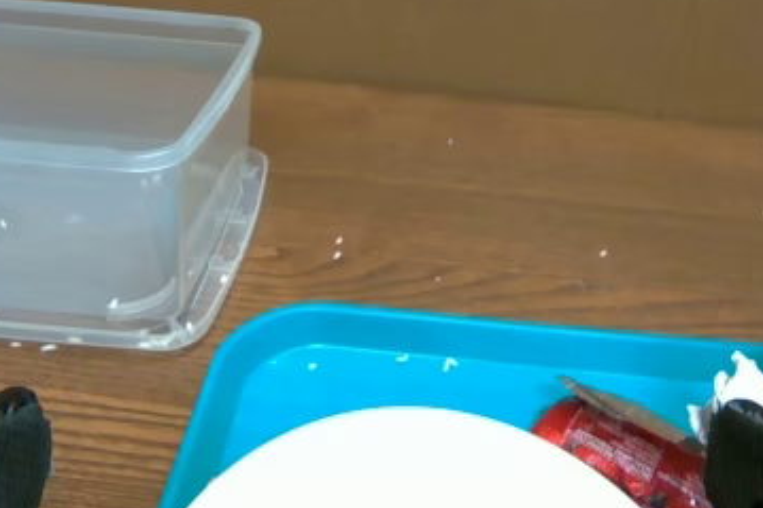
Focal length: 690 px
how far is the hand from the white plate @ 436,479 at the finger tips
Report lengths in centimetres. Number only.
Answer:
18.5
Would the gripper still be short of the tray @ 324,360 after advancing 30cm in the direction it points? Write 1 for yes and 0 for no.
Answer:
0
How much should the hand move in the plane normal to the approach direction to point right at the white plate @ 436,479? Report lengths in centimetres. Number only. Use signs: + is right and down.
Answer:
[2.2, 14.4]
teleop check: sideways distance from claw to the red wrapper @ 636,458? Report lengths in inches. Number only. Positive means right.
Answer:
4.1
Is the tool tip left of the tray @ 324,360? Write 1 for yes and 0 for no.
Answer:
0
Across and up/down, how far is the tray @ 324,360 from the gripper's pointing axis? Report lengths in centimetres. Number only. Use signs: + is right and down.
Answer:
[-2.6, 14.9]
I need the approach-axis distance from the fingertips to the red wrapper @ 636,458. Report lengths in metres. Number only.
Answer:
0.129
